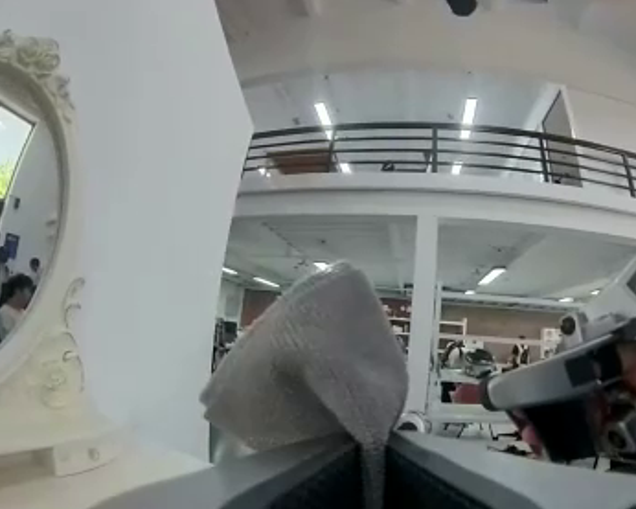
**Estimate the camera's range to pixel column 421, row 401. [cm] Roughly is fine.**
221

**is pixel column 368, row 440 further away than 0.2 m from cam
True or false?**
False.

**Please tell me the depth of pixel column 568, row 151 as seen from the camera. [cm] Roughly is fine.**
266

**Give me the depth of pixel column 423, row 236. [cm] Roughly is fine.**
264

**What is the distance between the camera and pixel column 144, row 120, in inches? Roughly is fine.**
30

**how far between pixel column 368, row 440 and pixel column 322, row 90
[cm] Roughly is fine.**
525

